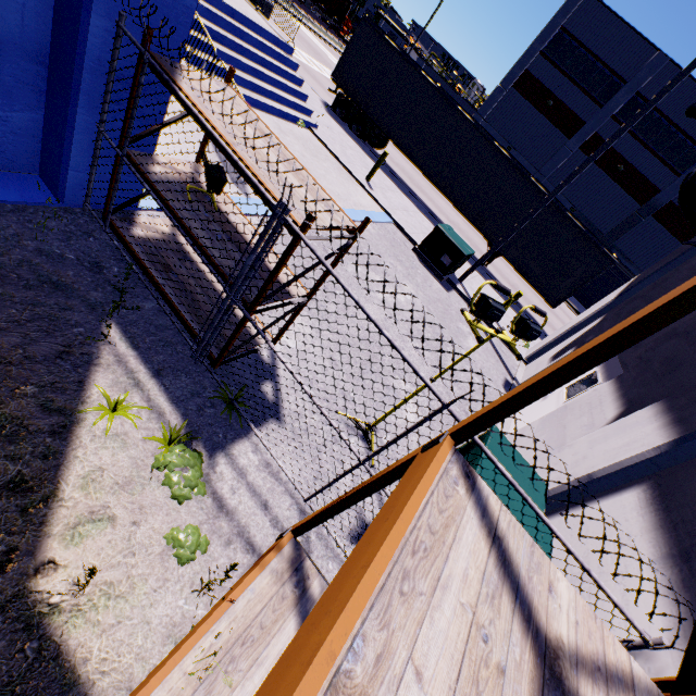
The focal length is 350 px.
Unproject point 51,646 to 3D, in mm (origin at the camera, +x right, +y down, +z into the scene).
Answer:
(-1873, 1887, 2199)

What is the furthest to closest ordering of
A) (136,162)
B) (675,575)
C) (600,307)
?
(600,307)
(136,162)
(675,575)

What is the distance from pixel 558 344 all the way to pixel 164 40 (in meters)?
11.4

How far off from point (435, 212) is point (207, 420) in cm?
1825

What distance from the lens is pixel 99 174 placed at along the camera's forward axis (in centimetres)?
429

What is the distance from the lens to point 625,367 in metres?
6.07

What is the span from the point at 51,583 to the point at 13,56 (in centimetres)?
470

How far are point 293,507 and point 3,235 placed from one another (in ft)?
13.7

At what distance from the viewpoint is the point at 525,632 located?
1593 mm

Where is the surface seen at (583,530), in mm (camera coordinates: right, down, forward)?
(2412, 1866, 3564)

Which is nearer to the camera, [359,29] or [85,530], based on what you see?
[85,530]

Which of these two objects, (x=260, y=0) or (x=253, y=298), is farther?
(x=260, y=0)

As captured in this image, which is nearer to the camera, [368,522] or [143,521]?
[143,521]

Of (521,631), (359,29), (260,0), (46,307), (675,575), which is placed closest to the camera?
(521,631)

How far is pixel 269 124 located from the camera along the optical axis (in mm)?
10727

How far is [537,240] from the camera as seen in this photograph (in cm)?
1453

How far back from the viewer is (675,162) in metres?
26.6

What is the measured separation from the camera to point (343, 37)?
5056cm

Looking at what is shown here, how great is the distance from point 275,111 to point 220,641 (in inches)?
532

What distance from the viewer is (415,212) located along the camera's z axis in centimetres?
1487

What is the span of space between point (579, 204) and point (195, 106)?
3598cm

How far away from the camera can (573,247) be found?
550 inches

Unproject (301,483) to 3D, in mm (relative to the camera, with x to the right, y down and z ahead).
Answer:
(-487, 1427, 3668)
